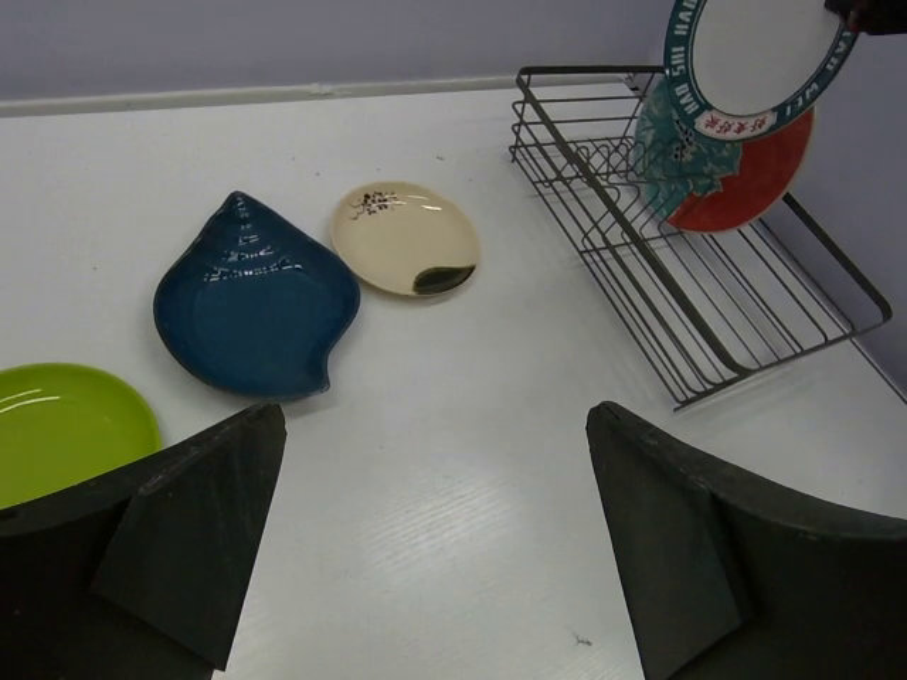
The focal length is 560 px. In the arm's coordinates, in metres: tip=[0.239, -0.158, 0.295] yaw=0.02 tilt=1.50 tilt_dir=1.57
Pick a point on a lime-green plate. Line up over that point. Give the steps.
Lime-green plate: at (74, 424)
Spot straight below the gripper: (339, 603)
Offset right in the image ~ -0.200 m
Offset up in the image ~ 0.106 m
Image right, in the arm's axes = (cos(yaw), sin(yaw)) = (cos(0.02), sin(0.02)) = (1.000, 0.020)
Image up, in the arm's axes = (-sin(yaw), cos(yaw)) = (-0.020, 1.000)
Move = offset right * image right + offset up * image up = -0.200 * (1.000, 0.020) + 0.106 * (-0.020, 1.000) = (-0.202, 0.102) m
Target = tip + move = (0.239, -0.158) + (-0.202, 0.102) = (0.037, -0.056) m
Distance to move = sqrt((-0.202)**2 + 0.102**2) = 0.226 m
Already lined up (within 0.02 m)? 0.226 >= 0.02, so no
